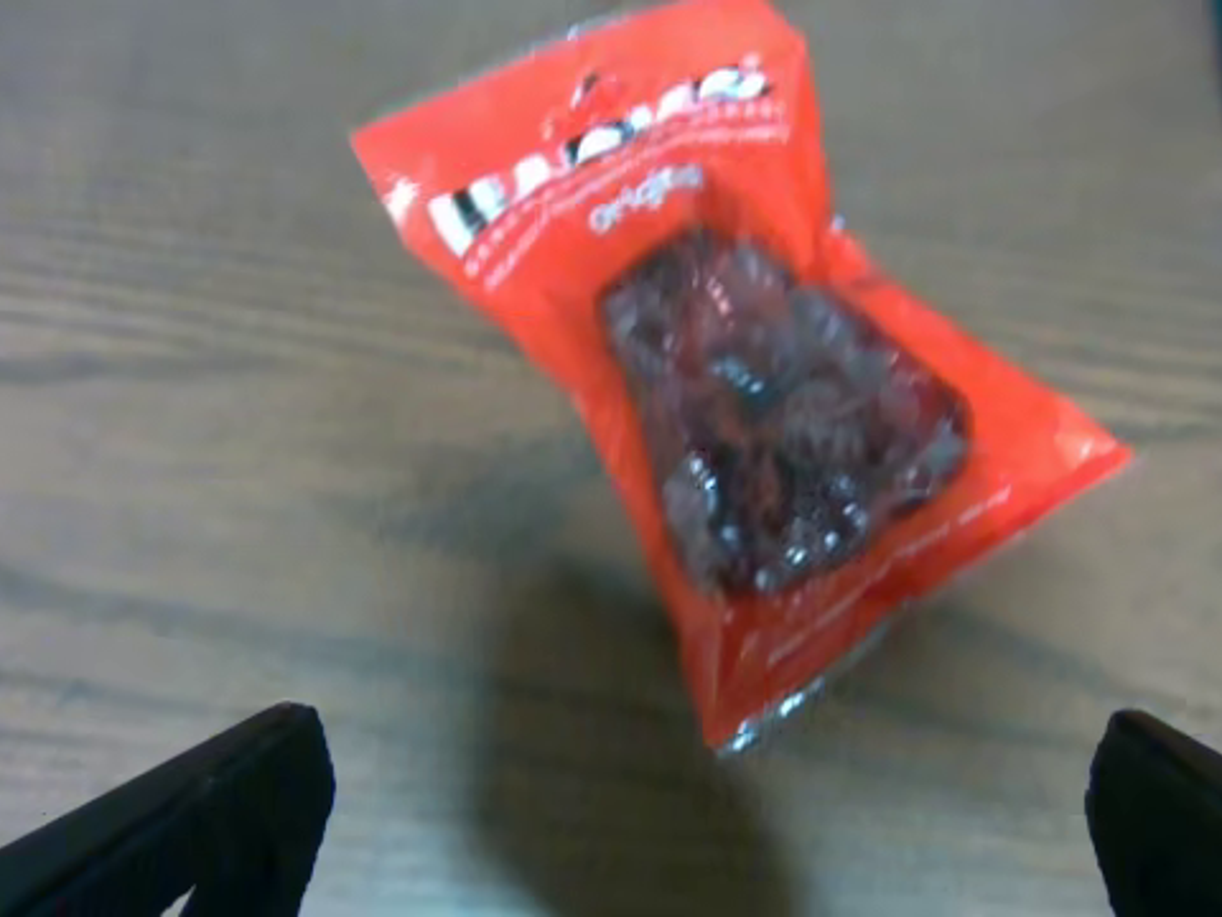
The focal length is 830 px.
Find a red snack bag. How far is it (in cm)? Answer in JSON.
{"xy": [836, 449], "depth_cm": 17.4}
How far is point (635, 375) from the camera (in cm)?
17.8
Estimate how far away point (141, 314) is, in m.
0.22
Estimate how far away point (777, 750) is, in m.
0.19
